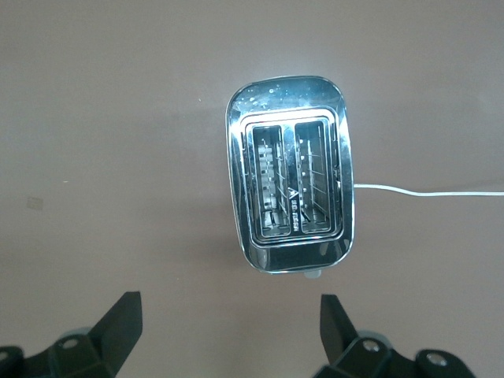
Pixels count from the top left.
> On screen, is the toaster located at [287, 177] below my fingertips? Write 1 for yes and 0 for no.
0.
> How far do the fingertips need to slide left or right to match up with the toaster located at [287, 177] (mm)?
56 millimeters to the right, roughly.
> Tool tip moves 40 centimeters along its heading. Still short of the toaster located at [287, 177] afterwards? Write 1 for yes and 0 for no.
0
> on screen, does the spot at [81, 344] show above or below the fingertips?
In the image, the spot at [81, 344] is below the fingertips.
